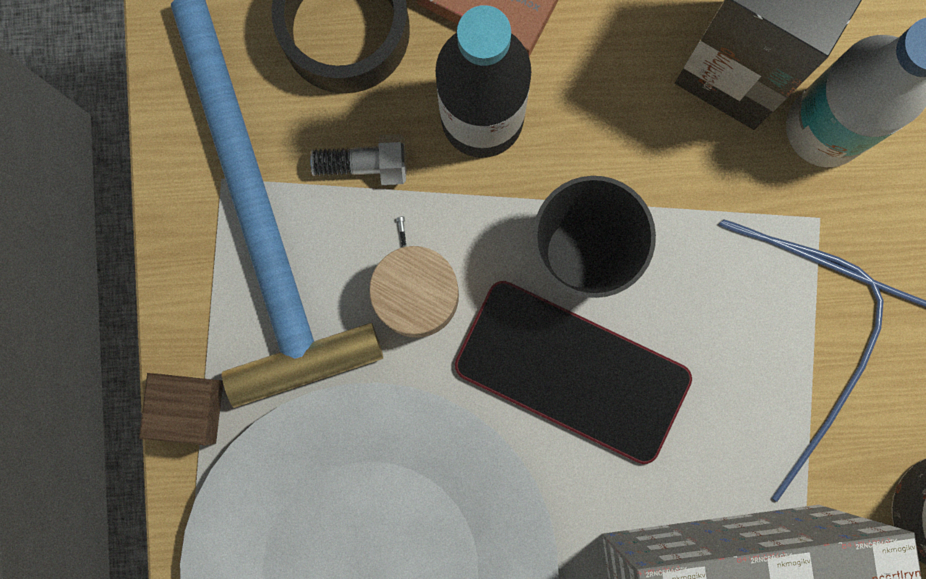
Given 140cm, is the cup seen at 594,237 nearer the camera than that? Yes or no?
=> Yes
Given 60cm, is pixel 18,456 nearer the camera than that? Yes or no?
=> No
Given 200cm, is pixel 804,342 nearer the camera than that? Yes or no?
=> Yes
Given 100cm, is the bottle seen at 482,84 nearer the camera than that? Yes or no?
=> Yes
Given 210cm, is pixel 885,290 nearer the camera than that? Yes or no?
=> Yes
Given 53cm, is pixel 671,80 nearer the camera than that? Yes or no?
=> No
